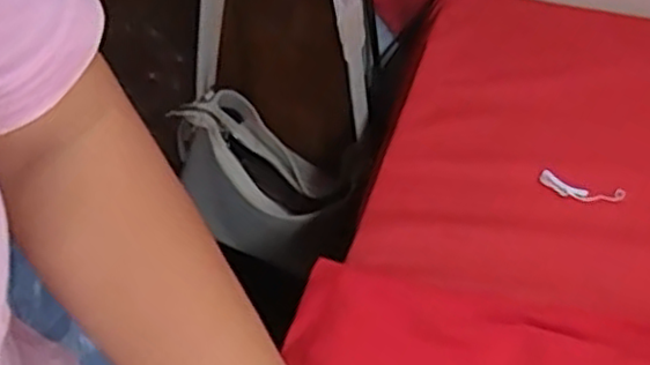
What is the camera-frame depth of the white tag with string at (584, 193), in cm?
63.2
